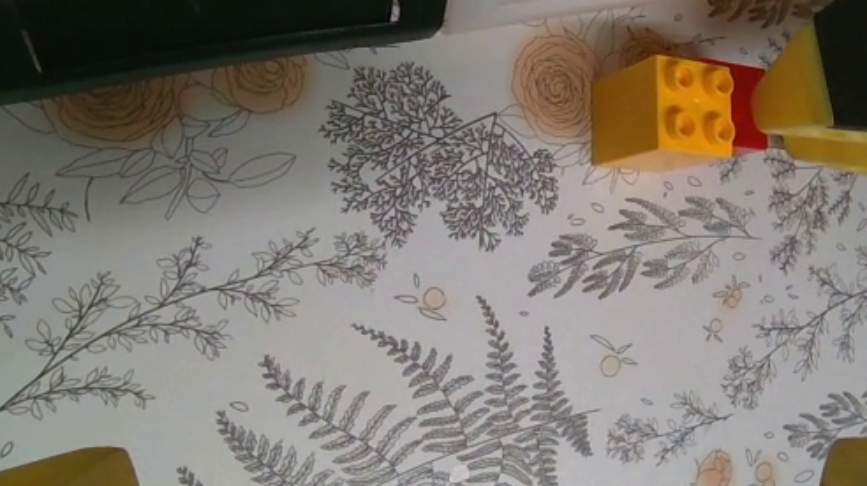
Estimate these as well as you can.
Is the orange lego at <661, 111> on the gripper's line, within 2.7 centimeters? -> no
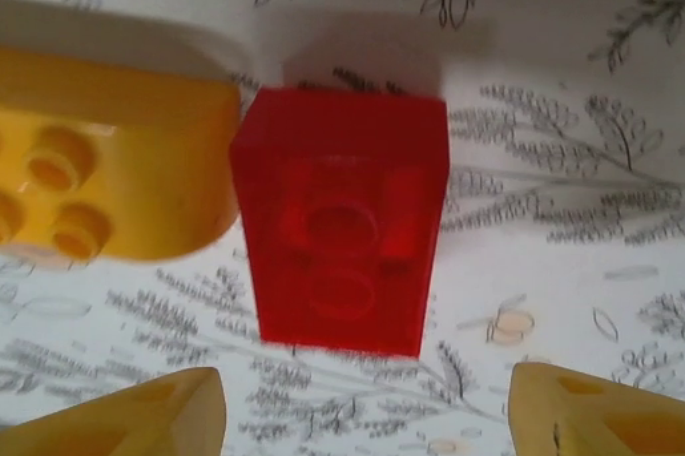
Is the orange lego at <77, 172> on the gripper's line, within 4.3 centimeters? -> no
